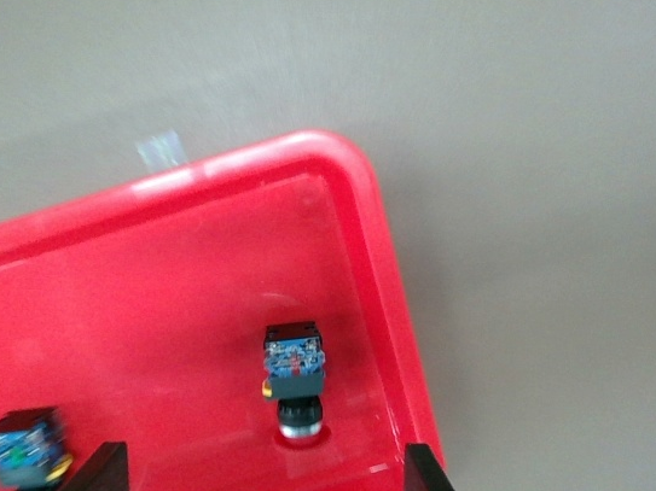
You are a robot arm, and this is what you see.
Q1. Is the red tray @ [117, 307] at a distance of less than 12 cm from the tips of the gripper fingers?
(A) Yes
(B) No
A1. (B)

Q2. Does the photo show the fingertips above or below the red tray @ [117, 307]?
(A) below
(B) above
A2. (A)

